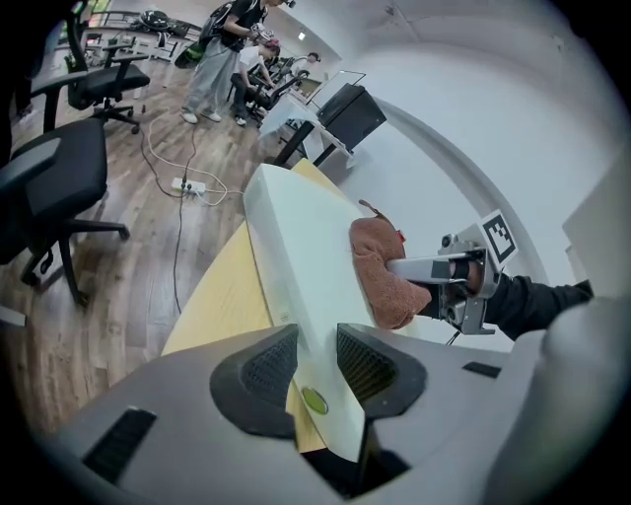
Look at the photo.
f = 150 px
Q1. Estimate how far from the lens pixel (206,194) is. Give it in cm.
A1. Pixel (206,194) sits 89.5 centimetres from the camera.

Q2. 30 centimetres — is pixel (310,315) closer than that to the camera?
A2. yes

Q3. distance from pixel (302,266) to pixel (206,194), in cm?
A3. Straight-line distance, pixel (302,266) to pixel (206,194): 117.4 centimetres.

